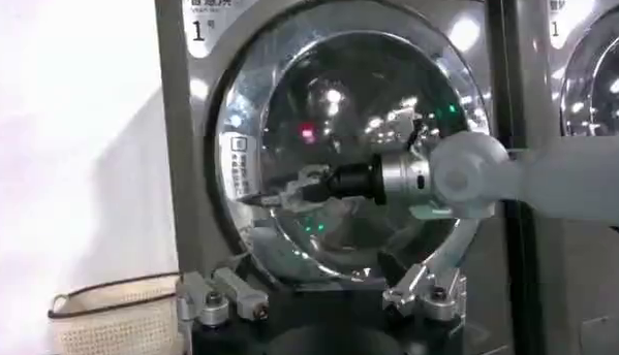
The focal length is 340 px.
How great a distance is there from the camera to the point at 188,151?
54.7 cm

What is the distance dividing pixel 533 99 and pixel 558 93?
0.215 ft

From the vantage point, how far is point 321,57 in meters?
0.594

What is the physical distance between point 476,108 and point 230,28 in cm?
48.3

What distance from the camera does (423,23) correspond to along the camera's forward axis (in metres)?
0.636

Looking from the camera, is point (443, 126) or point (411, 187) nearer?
point (411, 187)

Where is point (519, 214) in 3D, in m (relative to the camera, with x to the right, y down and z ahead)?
(0.481, 0.084, 0.786)

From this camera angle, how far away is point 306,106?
0.600 m

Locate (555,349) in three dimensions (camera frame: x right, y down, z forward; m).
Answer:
(0.543, 0.380, 0.755)

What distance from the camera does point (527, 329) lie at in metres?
0.767

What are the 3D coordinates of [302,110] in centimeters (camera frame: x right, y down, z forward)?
(-1.3, -11.6, 59.9)

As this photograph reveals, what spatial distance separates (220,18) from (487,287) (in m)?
0.748

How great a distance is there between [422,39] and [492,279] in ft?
1.719

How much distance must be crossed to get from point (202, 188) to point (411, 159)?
32.6 centimetres

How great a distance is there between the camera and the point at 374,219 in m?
0.616

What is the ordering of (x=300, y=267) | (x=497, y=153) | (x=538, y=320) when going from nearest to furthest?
1. (x=497, y=153)
2. (x=300, y=267)
3. (x=538, y=320)

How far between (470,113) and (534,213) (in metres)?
0.310

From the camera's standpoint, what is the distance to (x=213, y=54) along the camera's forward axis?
0.551 meters

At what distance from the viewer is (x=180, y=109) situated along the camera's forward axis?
55.0 centimetres

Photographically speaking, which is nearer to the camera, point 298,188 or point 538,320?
point 298,188

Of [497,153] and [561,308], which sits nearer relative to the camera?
[497,153]

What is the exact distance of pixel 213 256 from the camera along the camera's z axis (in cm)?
54.6

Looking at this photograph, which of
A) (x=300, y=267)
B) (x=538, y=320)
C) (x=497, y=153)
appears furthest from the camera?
(x=538, y=320)
